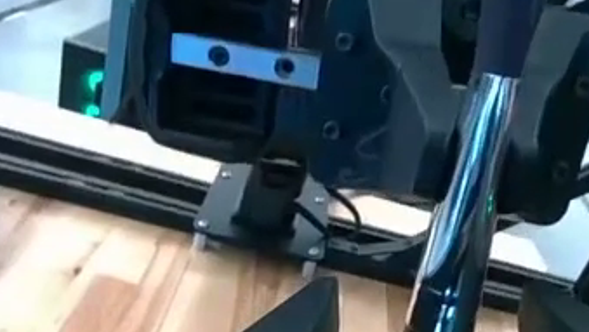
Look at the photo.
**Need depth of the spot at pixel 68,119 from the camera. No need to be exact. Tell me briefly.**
The spot at pixel 68,119 sits 27 inches from the camera.

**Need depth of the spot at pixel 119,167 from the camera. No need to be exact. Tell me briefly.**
The spot at pixel 119,167 sits 24 inches from the camera.

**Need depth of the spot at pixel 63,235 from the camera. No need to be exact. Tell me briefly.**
The spot at pixel 63,235 sits 21 inches from the camera.

